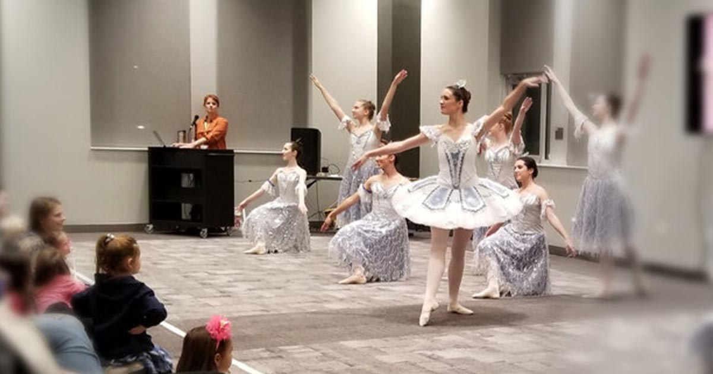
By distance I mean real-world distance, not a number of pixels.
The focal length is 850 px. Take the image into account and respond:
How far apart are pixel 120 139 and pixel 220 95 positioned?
7.26 m

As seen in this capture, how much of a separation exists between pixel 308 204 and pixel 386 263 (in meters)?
4.37

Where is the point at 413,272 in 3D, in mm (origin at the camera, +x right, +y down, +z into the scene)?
(435, 654, 6516)

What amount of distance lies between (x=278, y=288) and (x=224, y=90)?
505cm

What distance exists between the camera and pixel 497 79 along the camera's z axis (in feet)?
10.5

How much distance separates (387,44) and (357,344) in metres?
6.46

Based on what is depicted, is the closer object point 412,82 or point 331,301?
point 331,301

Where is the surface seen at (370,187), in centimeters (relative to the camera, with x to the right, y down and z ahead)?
(10, 1, 609)

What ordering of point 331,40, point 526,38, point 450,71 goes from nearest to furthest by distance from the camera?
1. point 526,38
2. point 450,71
3. point 331,40

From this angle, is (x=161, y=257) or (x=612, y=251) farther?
(x=161, y=257)

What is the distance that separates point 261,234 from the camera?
24.8 feet

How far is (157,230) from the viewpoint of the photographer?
9.24 m

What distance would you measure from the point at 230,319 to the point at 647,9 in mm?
4407

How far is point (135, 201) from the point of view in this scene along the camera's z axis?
3326 mm

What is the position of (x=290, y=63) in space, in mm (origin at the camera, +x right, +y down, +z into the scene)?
(-822, -1537, 10531)

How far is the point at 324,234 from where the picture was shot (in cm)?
933

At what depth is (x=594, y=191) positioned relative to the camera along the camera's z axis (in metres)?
0.26

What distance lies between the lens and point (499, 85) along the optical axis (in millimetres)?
3680

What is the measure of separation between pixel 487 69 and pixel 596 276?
9.32ft

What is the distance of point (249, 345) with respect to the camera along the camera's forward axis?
3916 millimetres

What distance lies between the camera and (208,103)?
941 centimetres

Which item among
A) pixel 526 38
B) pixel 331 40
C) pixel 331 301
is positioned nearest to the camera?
pixel 526 38

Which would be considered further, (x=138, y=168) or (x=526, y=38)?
(x=138, y=168)
